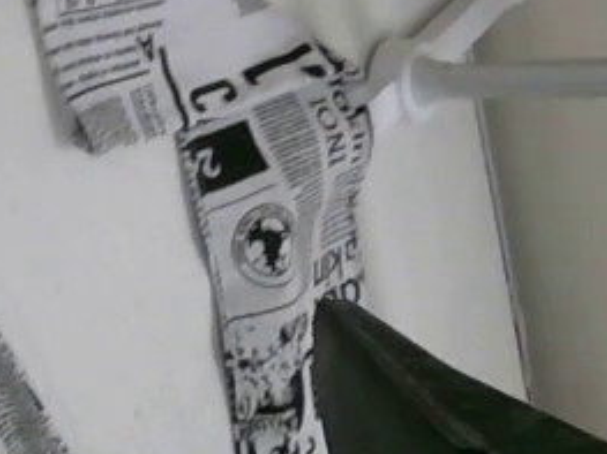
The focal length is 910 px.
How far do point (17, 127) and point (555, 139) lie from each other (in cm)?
52.4

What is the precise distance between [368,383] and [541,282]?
2.578ft

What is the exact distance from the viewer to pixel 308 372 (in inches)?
21.99

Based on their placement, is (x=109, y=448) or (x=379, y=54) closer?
(x=109, y=448)

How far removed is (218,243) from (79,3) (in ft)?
0.51

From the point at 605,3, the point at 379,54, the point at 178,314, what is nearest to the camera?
the point at 178,314

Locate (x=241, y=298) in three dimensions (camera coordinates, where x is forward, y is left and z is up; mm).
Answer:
(519, 36, -41)

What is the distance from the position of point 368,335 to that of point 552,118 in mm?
704

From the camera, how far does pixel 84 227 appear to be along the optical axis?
1.434 ft

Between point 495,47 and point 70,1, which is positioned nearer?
point 70,1

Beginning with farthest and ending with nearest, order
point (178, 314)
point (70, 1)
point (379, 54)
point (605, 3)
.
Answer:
point (605, 3) > point (379, 54) > point (178, 314) > point (70, 1)

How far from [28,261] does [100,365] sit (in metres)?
0.07

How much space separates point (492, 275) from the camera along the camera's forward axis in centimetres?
80.9

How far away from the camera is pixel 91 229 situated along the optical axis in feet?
1.44

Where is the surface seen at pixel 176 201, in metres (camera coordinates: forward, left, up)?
(0.490, 0.070, 0.014)

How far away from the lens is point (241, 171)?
0.51 m

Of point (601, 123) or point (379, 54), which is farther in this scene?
point (601, 123)

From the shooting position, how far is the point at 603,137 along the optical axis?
0.78m

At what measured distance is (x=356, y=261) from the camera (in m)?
0.63

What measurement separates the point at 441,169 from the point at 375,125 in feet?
0.42

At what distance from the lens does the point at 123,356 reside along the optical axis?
1.519ft

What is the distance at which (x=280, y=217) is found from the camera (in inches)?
20.45

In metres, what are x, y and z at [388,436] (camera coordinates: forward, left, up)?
(0.110, -0.010, -0.025)
